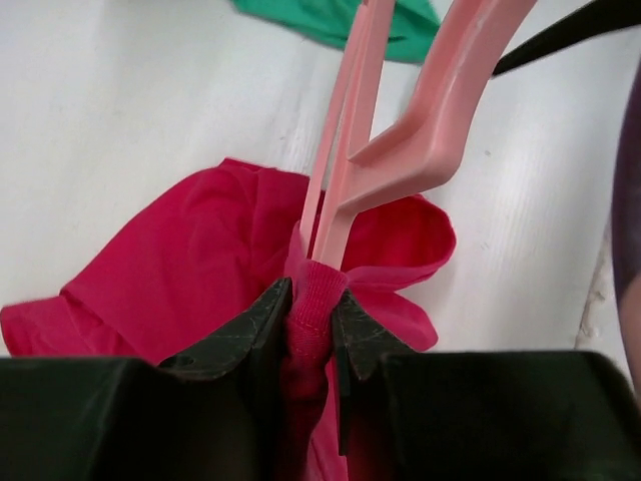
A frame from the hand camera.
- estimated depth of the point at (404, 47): 36.8 centimeters
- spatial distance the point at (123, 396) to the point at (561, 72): 43.6 centimeters
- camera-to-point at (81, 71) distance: 41.5 centimeters
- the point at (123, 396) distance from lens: 3.2 centimeters
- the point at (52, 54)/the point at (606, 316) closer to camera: the point at (606, 316)
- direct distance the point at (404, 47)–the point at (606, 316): 30.3 centimeters
